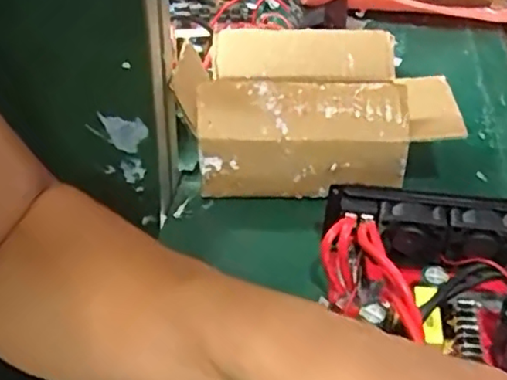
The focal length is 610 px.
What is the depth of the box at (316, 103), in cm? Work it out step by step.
Opposite edges: (182, 112), (462, 116)
Real size ~ 21.3 cm
Size in the image = sqrt((462 - 182)**2 + (116 - 112)**2) = 280 px
Distance from the camera = focal length * real size / size in the image = 610 * 21.3 / 280 = 46.4 cm
